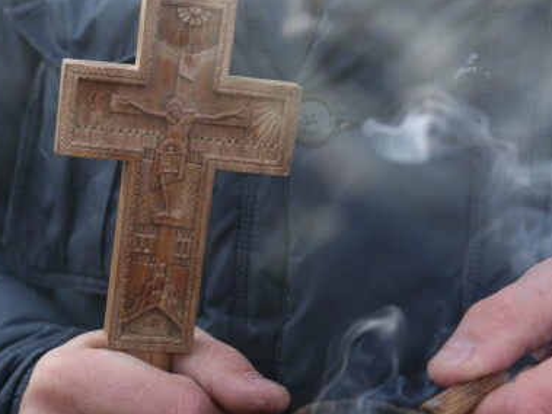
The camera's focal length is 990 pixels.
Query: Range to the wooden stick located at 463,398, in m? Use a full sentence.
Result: In camera coordinates, the wooden stick located at 463,398 has a depth of 0.345 metres.
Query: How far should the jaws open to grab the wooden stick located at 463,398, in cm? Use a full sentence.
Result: The real width of the wooden stick located at 463,398 is roughly 1.0 centimetres.
